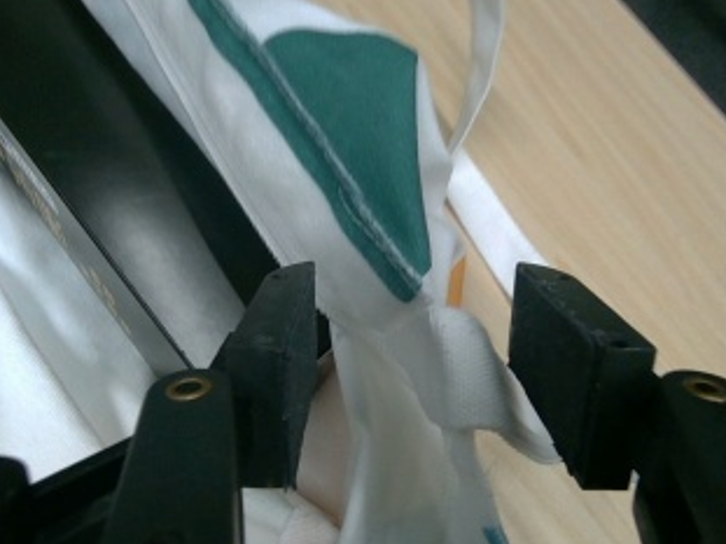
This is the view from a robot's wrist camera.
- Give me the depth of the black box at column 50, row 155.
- approximately 15.1 cm
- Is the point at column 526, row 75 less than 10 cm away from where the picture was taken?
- nope
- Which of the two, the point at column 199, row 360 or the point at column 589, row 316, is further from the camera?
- the point at column 199, row 360
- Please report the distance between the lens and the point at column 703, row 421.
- approximately 6.0 cm
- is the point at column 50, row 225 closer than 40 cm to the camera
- yep
